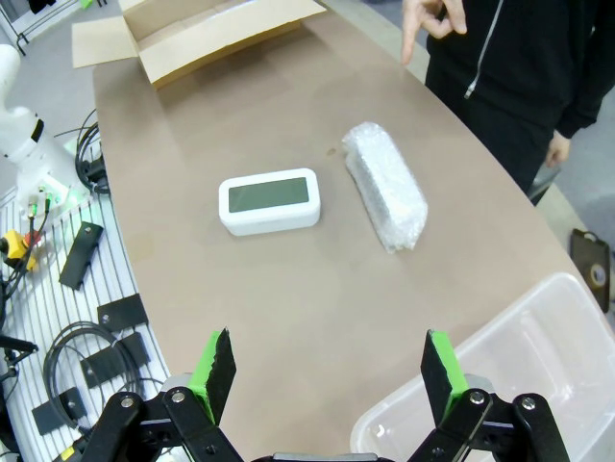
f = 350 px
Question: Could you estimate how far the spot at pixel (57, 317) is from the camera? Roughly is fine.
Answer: 22 inches.

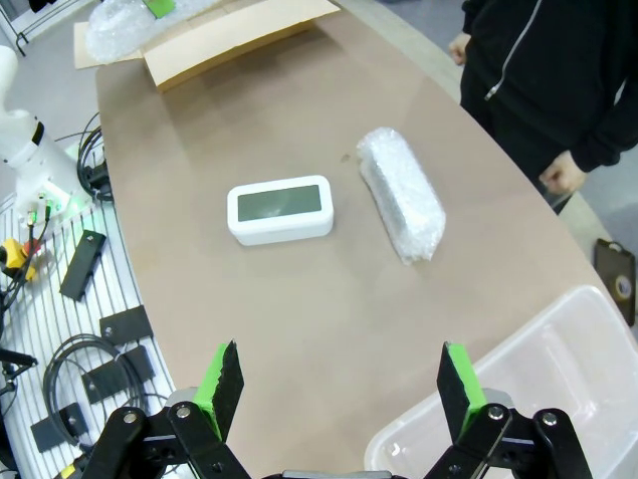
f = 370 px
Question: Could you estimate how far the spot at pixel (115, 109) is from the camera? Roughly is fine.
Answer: 24 inches.

